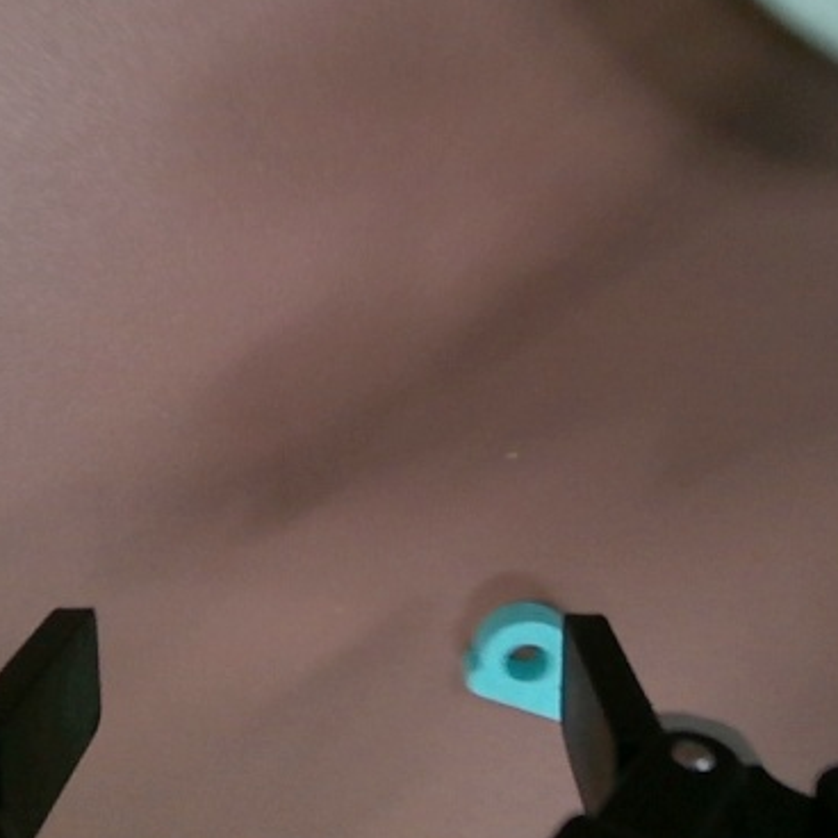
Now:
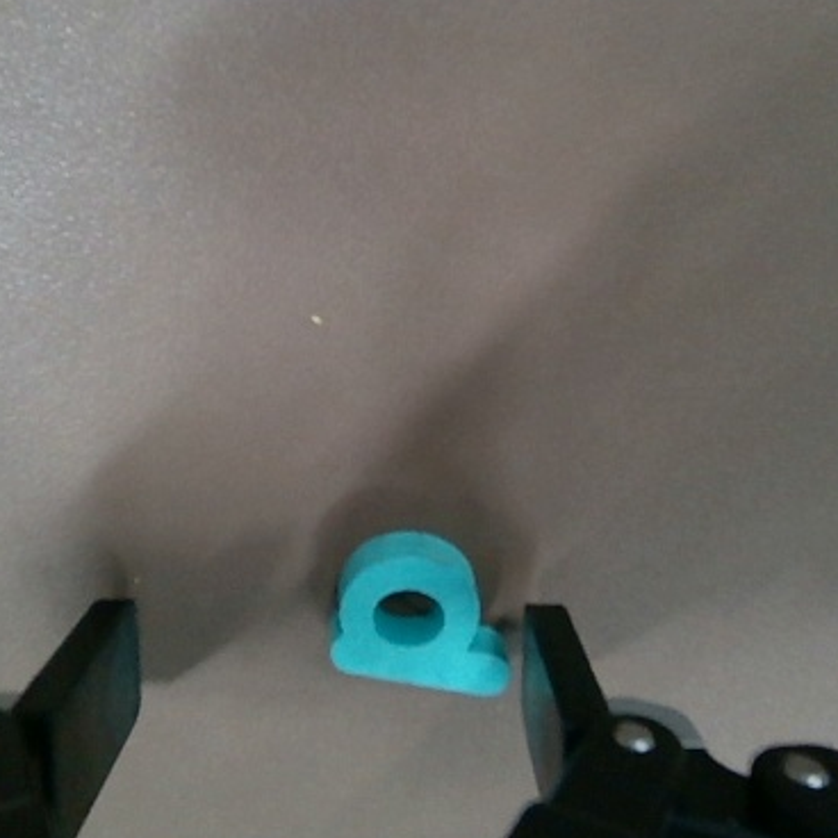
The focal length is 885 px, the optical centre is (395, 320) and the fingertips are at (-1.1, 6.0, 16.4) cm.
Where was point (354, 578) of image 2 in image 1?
[495, 631]
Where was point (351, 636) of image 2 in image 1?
[488, 671]
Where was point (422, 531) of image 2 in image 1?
[540, 604]
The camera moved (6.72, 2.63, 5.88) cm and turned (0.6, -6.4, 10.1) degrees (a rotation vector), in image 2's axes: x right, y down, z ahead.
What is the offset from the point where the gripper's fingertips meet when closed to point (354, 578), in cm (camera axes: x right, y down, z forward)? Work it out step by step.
Match in image 1: (495, 631)
Lens distortion: small
With the camera's turn undone = (495, 631) rotated by (-0.6, 6.4, -10.1) degrees = (653, 617)
Parallax in x = 653 - 354 = 299 px
Pixels from centre = 653 - 395 = 258 px
Depth = (focal length × move right - pixels from centre × move ahead) / parallax = (885 × 6.72 - 258 × 5.88) / 299 = (5947.2 - 1517.04) / 299 = 4430.16 / 299 = 14.8 cm
Right of the camera = (x - centre x) × depth / focal length = (354 - 395) × 14.8 / 885 = -0.7 cm
Down from the camera = (y - centre y) × depth / focal length = (578 - 320) × 14.8 / 885 = 4.3 cm
Offset = (right, down, depth) - fingertips = (-0.7, 4.3, 14.8) - (-1.1, 6.0, 16.4) = (0.4, -1.7, -1.6) cm
Between the fingers? no
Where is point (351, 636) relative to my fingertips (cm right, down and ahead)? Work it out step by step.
Match in image 1: (488, 671)
Lens distortion: small
With the camera's turn undone = (488, 671) rotated by (-0.6, 6.4, -10.1) degrees = (653, 658)
Parallax in x = 653 - 351 = 302 px
Pixels from centre = 653 - 395 = 258 px
Depth = (focal length × move right - pixels from centre × move ahead) / parallax = (885 × 6.72 - 258 × 5.88) / 302 = (5947.2 - 1517.04) / 302 = 4430.16 / 302 = 14.7 cm
Right of the camera = (x - centre x) × depth / focal length = (351 - 395) × 14.7 / 885 = -0.7 cm
Down from the camera = (y - centre y) × depth / focal length = (636 - 320) × 14.7 / 885 = 5.2 cm
Offset = (right, down, depth) - fingertips = (-0.7, 5.2, 14.7) - (-1.1, 6.0, 16.4) = (0.4, -0.8, -1.7) cm
Between the fingers? yes
